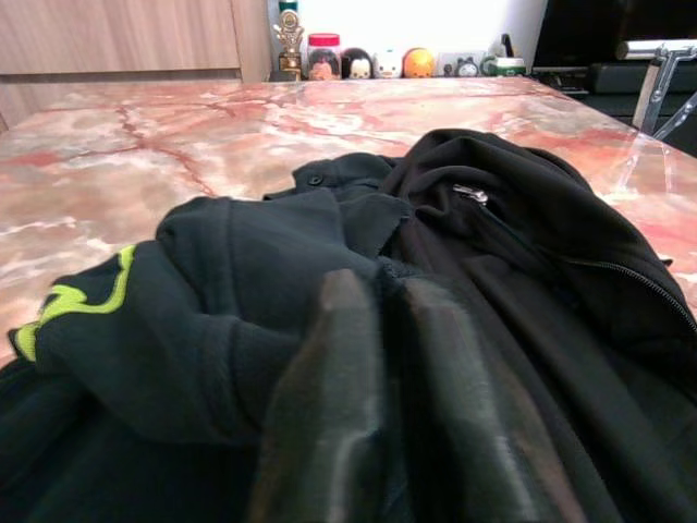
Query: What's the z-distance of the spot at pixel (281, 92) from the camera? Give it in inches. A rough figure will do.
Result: Approx. 28 inches.
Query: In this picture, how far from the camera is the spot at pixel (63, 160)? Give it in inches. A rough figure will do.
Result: Approx. 18 inches.
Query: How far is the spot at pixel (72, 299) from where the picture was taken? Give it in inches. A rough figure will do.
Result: Approx. 5 inches.
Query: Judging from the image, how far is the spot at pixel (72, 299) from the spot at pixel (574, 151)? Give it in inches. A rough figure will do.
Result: Approx. 19 inches.
